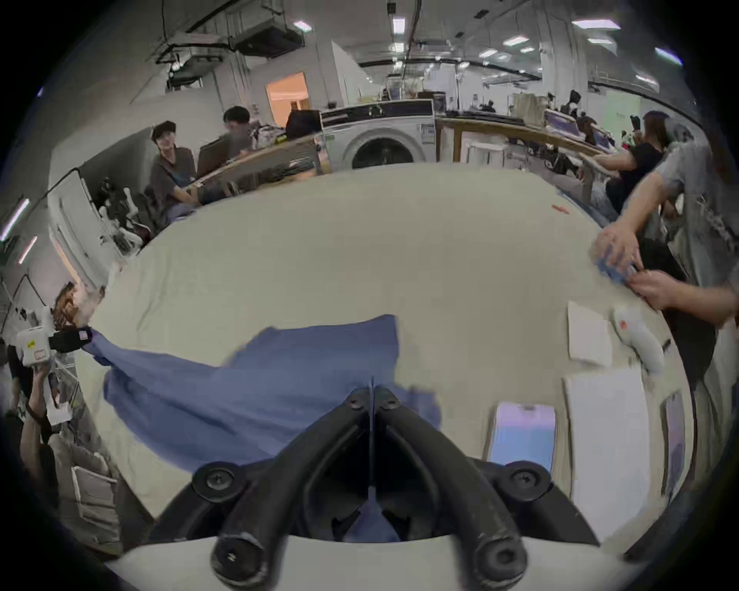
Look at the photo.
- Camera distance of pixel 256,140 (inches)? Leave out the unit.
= 39.3
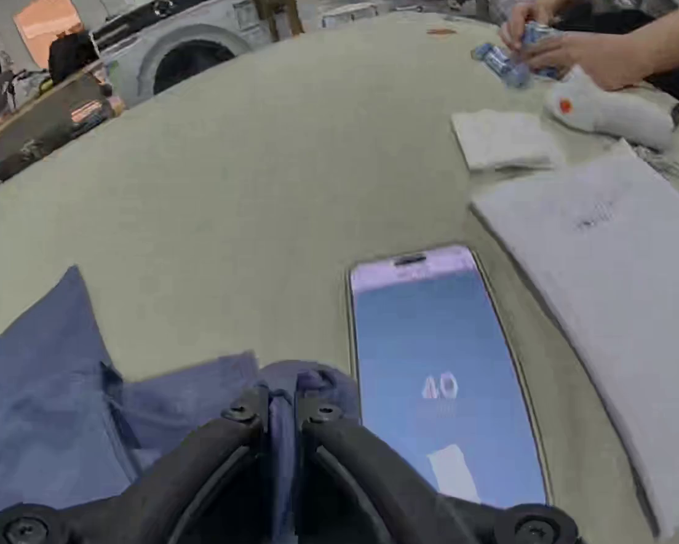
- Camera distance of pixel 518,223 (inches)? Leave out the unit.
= 7.4
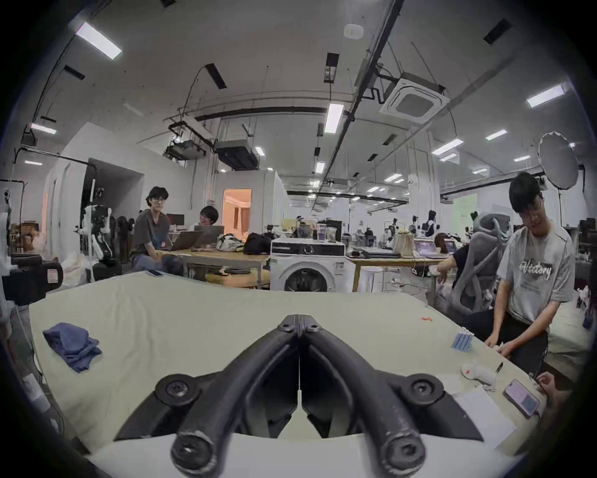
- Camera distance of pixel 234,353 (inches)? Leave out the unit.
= 17.4
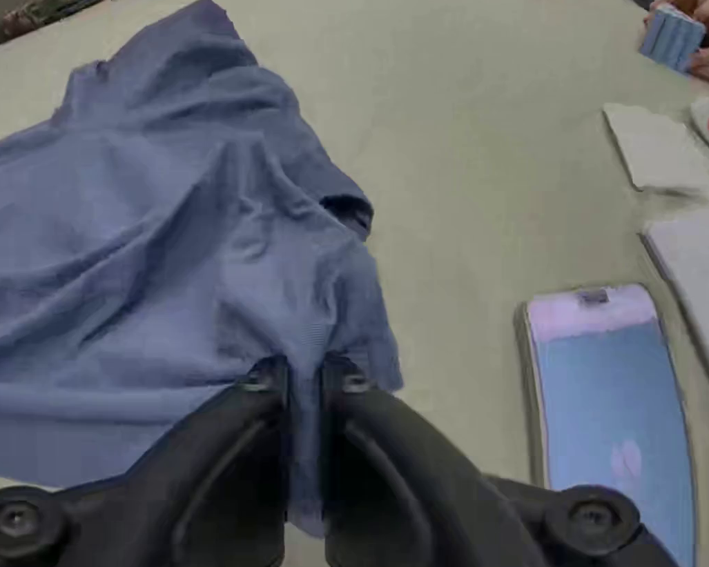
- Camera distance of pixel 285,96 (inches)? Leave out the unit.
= 9.2
